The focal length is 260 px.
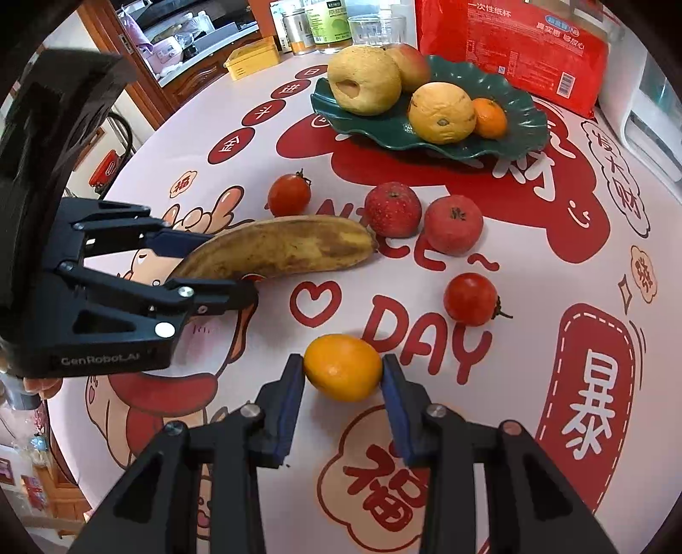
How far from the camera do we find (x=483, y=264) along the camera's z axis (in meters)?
0.139

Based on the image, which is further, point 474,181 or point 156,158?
point 156,158

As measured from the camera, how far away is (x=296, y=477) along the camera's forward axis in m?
0.113

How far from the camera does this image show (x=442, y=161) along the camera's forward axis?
173 millimetres

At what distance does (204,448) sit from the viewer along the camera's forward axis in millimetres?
61

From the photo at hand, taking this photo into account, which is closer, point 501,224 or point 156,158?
point 501,224

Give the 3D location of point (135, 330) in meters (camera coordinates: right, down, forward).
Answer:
(-0.078, 0.014, 0.075)

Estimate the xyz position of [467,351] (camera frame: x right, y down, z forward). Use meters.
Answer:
(0.066, 0.031, 0.123)

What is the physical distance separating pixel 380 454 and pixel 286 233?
123 mm

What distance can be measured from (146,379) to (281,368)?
11.7 cm

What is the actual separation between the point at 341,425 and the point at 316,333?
2.01 inches

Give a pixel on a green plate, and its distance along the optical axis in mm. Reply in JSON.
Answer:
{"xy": [524, 123], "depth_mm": 161}

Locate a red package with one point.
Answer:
(511,47)

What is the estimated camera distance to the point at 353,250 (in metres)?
0.133

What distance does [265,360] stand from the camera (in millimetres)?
140

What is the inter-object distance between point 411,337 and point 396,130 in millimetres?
166

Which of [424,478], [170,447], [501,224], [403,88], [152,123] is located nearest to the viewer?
[170,447]

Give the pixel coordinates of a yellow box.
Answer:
(251, 62)

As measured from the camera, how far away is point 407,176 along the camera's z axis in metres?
0.172

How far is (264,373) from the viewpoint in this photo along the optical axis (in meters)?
0.137
